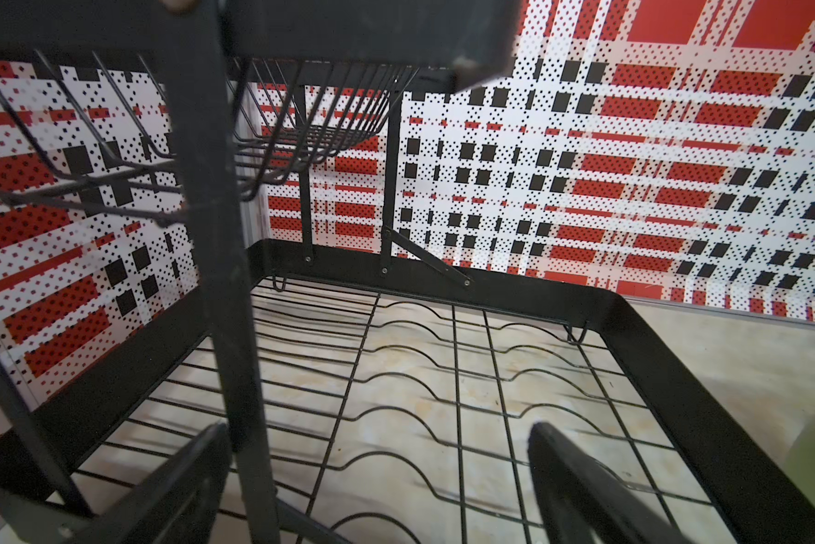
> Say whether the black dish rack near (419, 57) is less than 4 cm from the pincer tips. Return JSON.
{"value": false}
